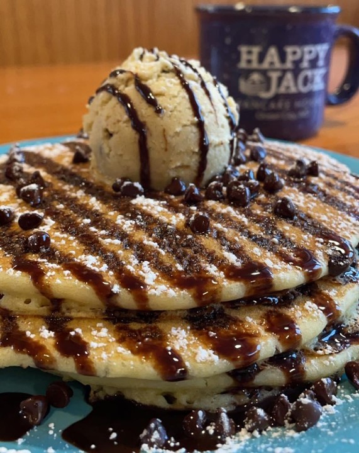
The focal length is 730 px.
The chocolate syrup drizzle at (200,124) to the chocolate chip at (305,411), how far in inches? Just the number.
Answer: 4.2
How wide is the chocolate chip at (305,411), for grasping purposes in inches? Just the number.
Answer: 0.3
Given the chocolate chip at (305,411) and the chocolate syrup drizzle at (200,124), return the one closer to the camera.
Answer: chocolate chip
